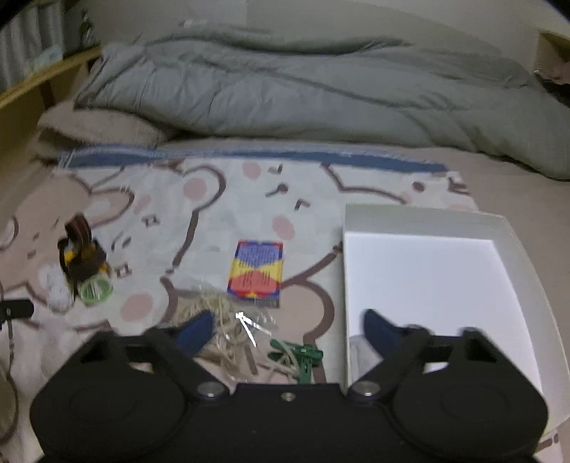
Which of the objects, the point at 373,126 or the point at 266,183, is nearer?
the point at 266,183

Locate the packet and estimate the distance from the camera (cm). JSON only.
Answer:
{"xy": [257, 272], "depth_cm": 30.5}

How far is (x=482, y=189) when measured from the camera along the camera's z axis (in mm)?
474

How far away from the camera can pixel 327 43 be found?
690 millimetres

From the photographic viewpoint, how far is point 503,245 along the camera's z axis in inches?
12.44

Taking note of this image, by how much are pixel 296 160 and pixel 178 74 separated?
0.424m

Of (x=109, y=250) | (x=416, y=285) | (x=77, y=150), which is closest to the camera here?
(x=416, y=285)

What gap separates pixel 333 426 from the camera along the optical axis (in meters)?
0.045

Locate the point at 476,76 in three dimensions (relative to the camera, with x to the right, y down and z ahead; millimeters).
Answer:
(675, -616, 630)

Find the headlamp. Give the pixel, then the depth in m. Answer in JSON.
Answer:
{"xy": [84, 260], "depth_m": 0.263}

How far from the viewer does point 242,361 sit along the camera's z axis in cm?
24.4

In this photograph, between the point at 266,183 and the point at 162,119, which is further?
the point at 162,119

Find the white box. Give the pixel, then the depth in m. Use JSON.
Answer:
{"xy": [428, 278], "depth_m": 0.308}

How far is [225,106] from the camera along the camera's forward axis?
0.558 m

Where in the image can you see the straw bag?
(221, 331)

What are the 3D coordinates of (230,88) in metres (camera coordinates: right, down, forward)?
(-0.150, -0.397, 0.567)

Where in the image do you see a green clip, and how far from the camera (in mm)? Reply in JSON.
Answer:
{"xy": [299, 356], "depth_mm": 231}

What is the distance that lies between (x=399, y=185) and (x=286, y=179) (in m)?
0.201

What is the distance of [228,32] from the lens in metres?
0.634

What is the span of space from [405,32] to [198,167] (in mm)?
984

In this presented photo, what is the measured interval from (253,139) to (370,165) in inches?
11.47

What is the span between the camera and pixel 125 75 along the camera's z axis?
465mm
